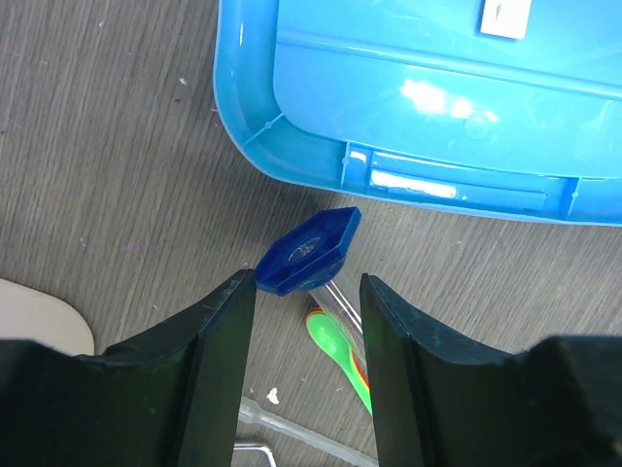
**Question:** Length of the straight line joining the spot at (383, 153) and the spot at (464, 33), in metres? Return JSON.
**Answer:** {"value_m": 0.062}

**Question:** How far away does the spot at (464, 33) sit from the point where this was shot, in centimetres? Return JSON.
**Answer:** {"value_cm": 16.6}

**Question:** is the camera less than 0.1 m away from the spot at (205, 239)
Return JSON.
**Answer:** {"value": false}

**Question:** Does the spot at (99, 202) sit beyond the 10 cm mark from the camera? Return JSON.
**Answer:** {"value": true}

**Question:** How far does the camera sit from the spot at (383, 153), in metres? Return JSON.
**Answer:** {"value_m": 0.177}

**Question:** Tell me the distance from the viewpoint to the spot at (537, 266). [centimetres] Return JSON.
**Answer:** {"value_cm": 20.4}

